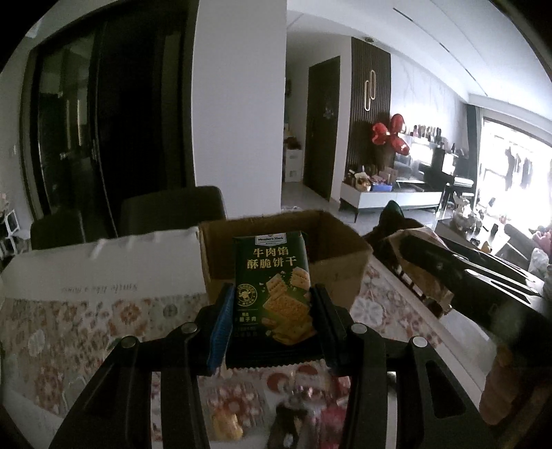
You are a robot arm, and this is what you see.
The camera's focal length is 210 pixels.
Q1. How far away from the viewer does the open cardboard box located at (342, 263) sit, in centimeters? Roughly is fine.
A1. around 27 cm

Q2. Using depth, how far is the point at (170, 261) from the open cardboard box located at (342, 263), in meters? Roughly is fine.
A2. around 0.41 m

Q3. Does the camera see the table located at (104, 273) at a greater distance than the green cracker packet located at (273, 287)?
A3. yes

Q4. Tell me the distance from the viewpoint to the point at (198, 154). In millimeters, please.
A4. around 1208 mm

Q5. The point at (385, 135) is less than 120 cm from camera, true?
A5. no

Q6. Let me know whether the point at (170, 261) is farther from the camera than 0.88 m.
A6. no

